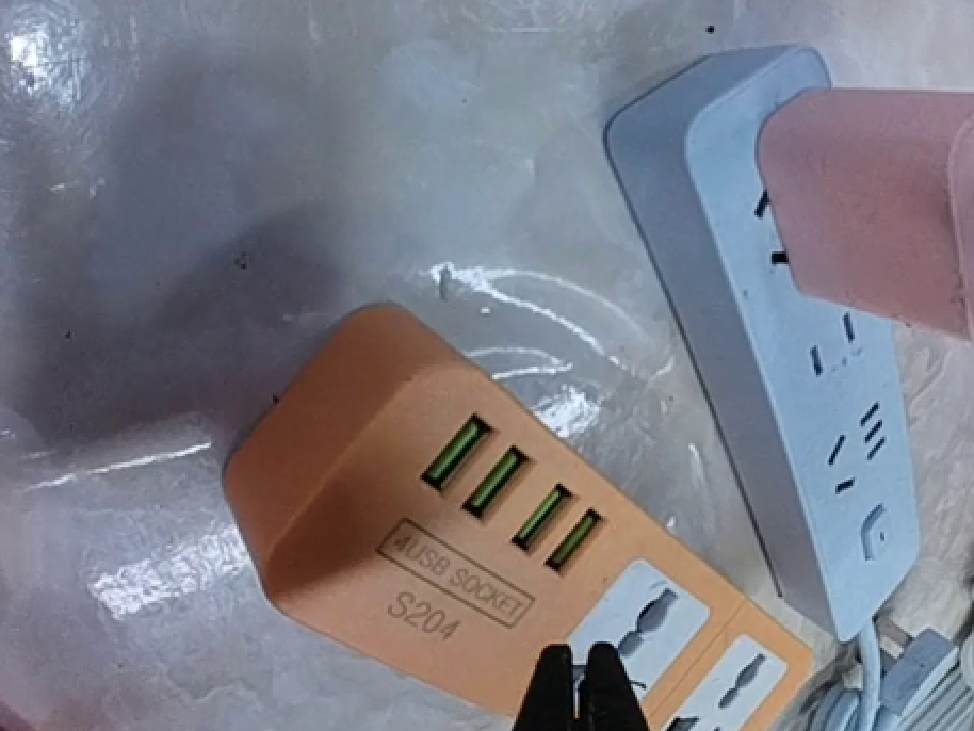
1. Say whether the orange strip at [504, 533] is left of the gripper. Write 1 for yes and 0 for no.
1
2. What's the planar correction from the current tool axis to the plug? (Unit: inches) Round it. Answer in a sentence.
The planar move that aligns the end effector with the plug is 2 inches to the right and 2 inches up.
3. Fingertips to the grey strip at [778, 365], what's the distance? (Unit: inches) Round it. Answer in a sentence.
The gap from the gripper tips to the grey strip at [778, 365] is around 3 inches.
4. How much more must the gripper move forward for its fingers to be level with the plug? (Unit: inches) Round it. Answer in a sentence.
The approach-axis offset between the TCP and the plug is 2 inches.
5. Forward gap along the tool axis between gripper tips and the orange strip at [504, 533]? (Unit: inches) Round it. Answer in a sentence.
The forward offset of the orange strip at [504, 533] from the gripper's fingertips along the approach axis is 1 inch.
